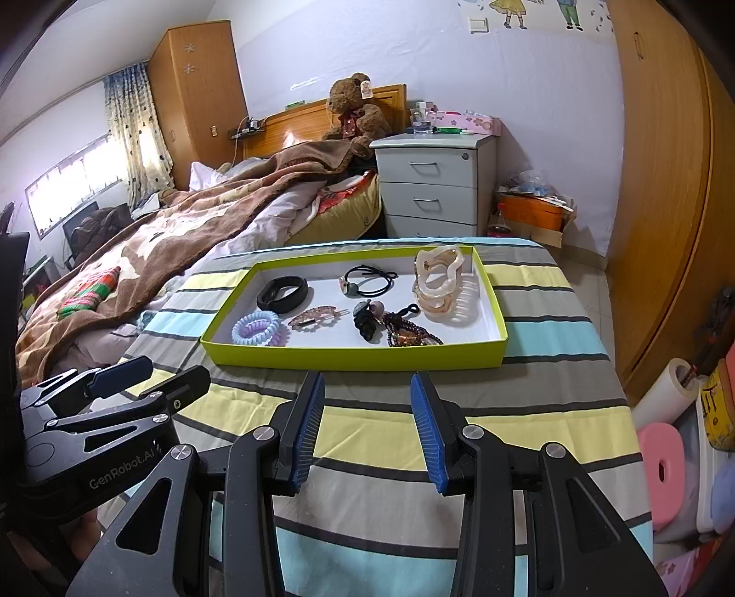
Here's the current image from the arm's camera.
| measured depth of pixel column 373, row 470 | 16.6 cm |
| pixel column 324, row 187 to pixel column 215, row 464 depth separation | 93.3 cm |
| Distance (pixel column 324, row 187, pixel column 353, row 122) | 36.4 cm |
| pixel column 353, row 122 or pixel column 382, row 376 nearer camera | pixel column 382, row 376 |
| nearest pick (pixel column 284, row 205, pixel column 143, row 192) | pixel column 284, row 205 |
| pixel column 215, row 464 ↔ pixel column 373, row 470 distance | 12.6 cm |
